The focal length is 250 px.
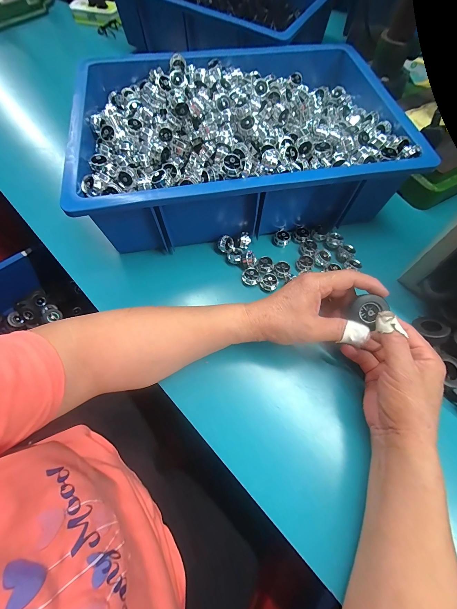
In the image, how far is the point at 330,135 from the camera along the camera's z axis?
0.331 metres

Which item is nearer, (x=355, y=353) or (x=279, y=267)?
(x=355, y=353)

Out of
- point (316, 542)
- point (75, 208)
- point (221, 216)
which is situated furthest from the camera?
point (221, 216)

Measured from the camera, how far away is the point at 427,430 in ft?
0.702

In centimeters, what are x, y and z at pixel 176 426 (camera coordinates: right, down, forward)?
(-9.1, 21.5, 44.6)

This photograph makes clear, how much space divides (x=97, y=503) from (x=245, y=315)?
0.219 metres

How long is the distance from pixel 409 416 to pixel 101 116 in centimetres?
50.1

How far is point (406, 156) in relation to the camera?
1.034ft

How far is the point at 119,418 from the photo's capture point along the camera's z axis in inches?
16.95

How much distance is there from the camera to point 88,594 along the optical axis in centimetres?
17.9

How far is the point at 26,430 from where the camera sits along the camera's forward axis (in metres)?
0.211

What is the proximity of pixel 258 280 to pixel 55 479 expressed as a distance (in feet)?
0.952

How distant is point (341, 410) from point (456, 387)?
4.82 inches

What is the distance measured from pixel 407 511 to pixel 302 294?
191 millimetres

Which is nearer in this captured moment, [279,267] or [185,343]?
[185,343]

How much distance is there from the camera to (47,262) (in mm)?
596

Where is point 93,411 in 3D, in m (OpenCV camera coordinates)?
(-0.223, 0.177, 0.418)

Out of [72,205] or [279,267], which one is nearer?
[72,205]

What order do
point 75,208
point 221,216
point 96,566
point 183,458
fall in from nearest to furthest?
point 96,566 → point 75,208 → point 221,216 → point 183,458

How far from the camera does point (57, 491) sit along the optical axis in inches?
8.05

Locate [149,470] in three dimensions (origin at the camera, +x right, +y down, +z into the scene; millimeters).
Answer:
(-128, 270, 413)

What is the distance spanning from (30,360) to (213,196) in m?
0.238

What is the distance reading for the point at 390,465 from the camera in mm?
220
